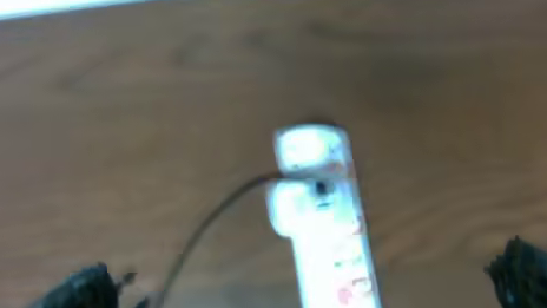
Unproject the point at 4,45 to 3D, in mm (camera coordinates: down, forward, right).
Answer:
(-133, 478, -330)

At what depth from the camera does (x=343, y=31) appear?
1.495ft

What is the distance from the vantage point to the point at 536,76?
0.424 meters

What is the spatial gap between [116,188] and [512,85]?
18.03 inches

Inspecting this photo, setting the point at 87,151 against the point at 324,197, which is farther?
the point at 87,151

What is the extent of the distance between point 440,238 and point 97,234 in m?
0.352

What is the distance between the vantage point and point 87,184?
0.421 meters

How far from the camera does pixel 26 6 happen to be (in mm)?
481

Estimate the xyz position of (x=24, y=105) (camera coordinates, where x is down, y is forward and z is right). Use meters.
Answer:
(-0.056, 0.453, -0.288)

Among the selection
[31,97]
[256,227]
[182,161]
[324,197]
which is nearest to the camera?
[324,197]

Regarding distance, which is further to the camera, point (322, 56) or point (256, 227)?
point (322, 56)

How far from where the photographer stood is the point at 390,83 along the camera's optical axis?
433mm

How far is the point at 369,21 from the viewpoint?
45.8 centimetres

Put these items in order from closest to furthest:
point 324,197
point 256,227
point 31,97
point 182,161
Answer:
point 324,197 → point 256,227 → point 182,161 → point 31,97

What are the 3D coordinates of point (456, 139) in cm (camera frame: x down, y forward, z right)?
(-1.6, 41.0, 20.2)

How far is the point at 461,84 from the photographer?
0.428m

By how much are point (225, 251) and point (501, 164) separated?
0.306 meters

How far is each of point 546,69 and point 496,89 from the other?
0.220ft

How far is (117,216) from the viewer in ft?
1.341

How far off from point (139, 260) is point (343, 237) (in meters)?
0.206

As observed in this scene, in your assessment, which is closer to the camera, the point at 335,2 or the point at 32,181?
the point at 32,181

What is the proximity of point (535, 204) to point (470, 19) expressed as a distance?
0.230 m

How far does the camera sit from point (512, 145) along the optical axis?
0.404m
